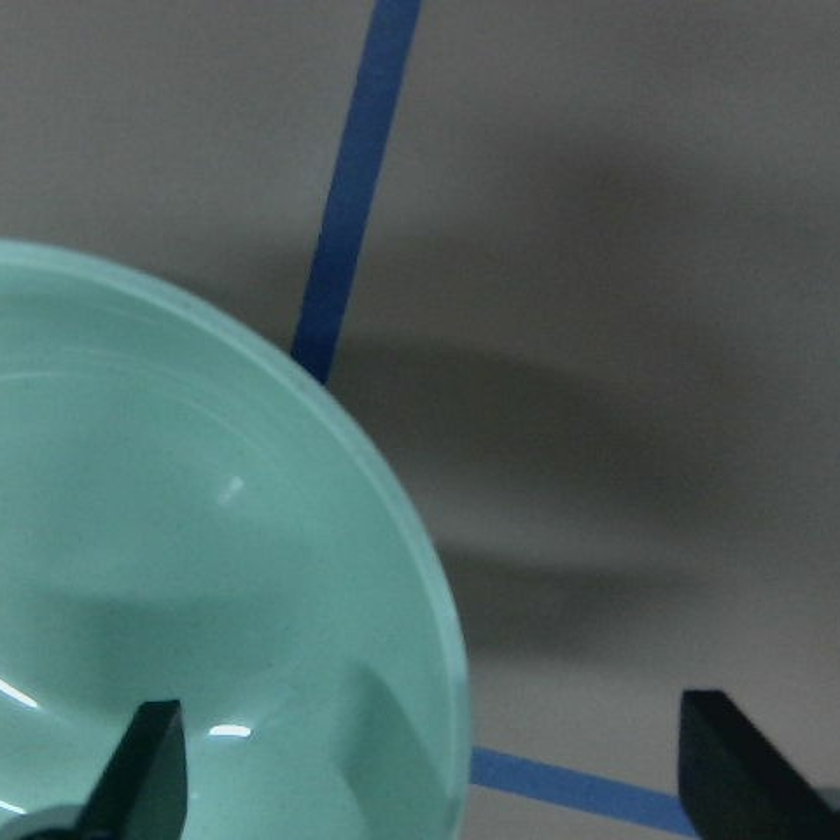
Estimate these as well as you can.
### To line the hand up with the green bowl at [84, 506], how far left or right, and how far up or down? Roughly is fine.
left: 74 millimeters, up: 37 millimeters

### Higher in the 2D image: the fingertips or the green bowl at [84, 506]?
the green bowl at [84, 506]

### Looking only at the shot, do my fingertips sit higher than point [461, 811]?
yes

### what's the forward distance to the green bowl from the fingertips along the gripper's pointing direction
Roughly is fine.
23 millimeters

